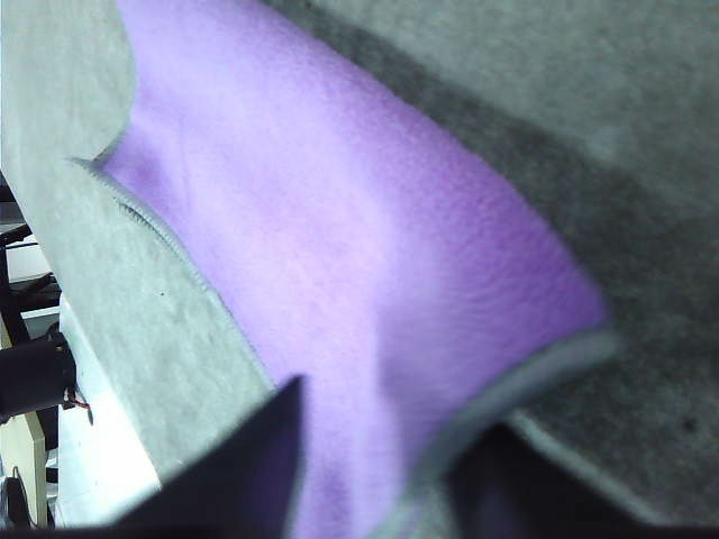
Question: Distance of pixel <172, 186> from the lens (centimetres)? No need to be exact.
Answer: About 23 cm

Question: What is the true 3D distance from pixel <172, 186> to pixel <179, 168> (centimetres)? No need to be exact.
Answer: About 1 cm

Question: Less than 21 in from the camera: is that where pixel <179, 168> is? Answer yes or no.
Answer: Yes

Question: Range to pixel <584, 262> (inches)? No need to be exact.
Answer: About 4 in

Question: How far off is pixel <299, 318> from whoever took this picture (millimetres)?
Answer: About 169 mm

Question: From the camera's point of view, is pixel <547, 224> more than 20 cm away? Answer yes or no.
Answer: No

